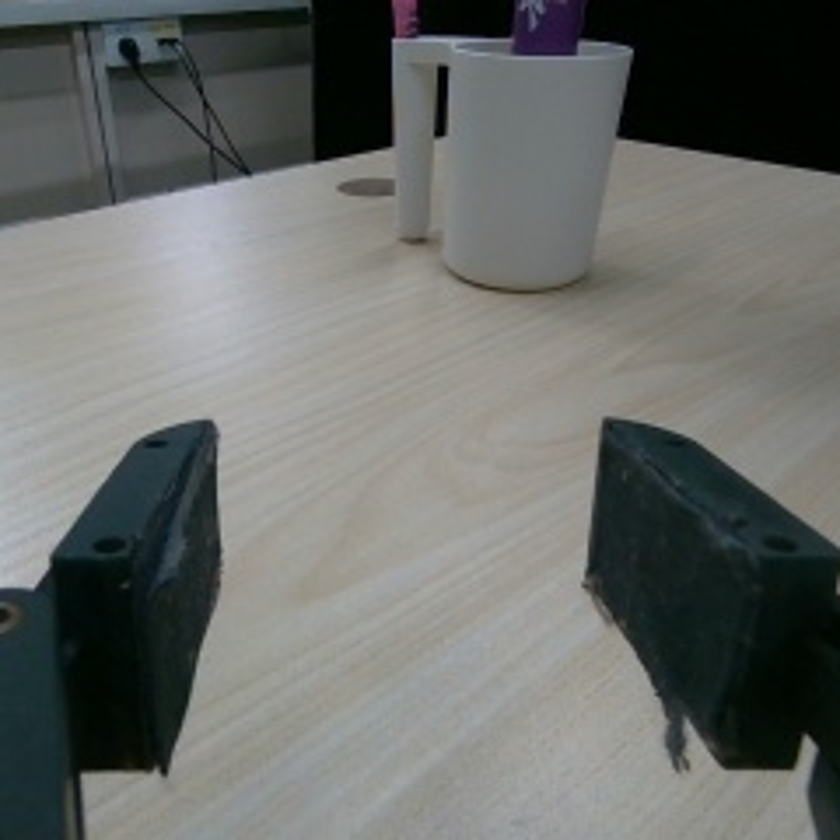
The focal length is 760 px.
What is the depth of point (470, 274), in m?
0.35
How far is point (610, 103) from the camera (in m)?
0.30
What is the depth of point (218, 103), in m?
1.66
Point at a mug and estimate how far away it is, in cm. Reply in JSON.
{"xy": [533, 159], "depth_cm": 30.8}
